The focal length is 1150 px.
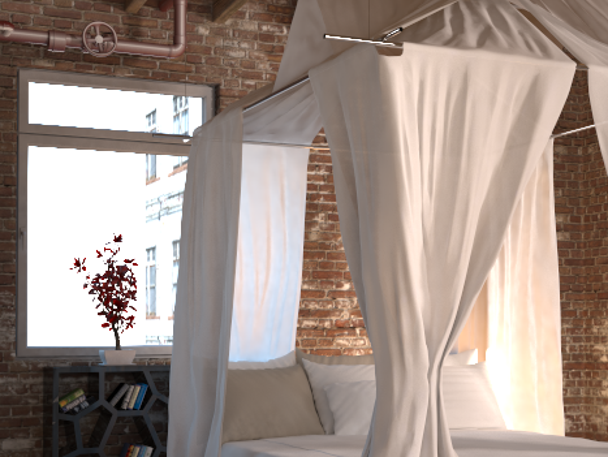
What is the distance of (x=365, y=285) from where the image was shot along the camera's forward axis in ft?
14.0

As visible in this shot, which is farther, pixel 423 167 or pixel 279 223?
pixel 279 223

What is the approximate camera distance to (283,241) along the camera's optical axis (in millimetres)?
6409

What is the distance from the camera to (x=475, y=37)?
15.2ft

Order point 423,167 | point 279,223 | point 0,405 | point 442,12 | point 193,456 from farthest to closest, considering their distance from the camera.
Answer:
point 0,405, point 279,223, point 193,456, point 442,12, point 423,167

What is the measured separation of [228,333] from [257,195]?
116 centimetres

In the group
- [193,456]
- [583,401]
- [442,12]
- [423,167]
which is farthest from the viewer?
[583,401]

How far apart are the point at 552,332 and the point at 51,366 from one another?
301 centimetres

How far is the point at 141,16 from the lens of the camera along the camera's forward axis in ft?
24.8

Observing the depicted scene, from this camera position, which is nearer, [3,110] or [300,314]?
[3,110]

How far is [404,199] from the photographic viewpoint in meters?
4.14

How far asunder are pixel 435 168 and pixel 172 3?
358 cm

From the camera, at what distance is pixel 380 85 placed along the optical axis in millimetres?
4201

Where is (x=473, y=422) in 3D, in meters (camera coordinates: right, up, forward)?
(0.96, -1.09, 6.37)

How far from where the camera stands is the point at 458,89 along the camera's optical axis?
4.33 m

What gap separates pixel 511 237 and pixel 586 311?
2329mm

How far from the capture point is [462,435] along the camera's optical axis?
5.87 m

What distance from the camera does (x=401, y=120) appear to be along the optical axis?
4201 millimetres

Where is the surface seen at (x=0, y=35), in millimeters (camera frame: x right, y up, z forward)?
(-1733, 1096, 6807)

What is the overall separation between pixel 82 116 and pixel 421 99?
12.0 feet

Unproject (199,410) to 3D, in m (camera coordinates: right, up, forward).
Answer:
(-0.52, -0.92, 5.82)

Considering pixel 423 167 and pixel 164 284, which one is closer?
pixel 423 167

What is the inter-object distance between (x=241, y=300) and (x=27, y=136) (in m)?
1.94
